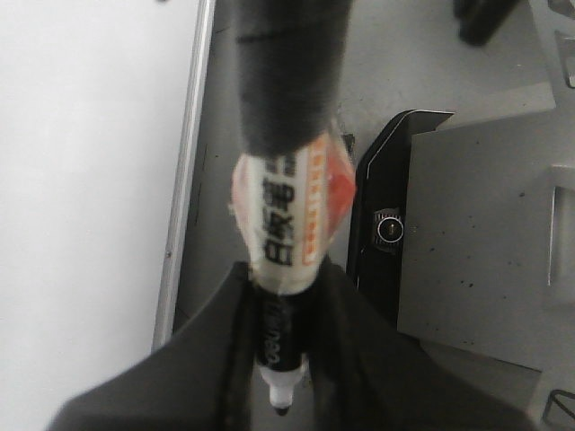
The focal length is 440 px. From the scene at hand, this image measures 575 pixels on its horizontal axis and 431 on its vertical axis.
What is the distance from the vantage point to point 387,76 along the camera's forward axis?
42.23 inches

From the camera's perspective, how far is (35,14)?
0.282 m

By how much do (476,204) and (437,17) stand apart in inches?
25.73

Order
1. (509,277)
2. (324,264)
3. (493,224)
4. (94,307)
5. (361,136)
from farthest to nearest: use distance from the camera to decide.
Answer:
(361,136)
(493,224)
(509,277)
(94,307)
(324,264)

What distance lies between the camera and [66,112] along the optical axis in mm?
302

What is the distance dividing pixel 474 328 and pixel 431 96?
0.635 m

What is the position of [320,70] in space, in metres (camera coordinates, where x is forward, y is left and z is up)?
(0.073, -0.005, 0.021)

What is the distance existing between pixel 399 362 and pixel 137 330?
1.074ft

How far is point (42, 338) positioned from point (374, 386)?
0.979 feet

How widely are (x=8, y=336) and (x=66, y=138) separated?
132 mm

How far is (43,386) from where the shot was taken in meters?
0.299

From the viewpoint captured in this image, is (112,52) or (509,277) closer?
(112,52)

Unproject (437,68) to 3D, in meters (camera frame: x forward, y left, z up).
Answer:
(1.069, -0.361, 0.306)

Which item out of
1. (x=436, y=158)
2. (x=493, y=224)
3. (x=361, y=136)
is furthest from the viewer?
(x=361, y=136)

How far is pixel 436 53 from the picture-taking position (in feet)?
3.523

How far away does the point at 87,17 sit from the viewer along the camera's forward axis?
0.310 metres

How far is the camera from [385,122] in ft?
3.482

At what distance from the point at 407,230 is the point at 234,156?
46.5 centimetres

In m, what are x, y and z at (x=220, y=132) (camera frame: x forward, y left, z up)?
(1.087, 0.167, 0.156)

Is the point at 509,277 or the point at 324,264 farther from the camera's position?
the point at 509,277

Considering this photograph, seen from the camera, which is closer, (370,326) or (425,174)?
(370,326)

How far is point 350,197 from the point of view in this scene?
108 millimetres

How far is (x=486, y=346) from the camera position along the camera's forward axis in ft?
1.852
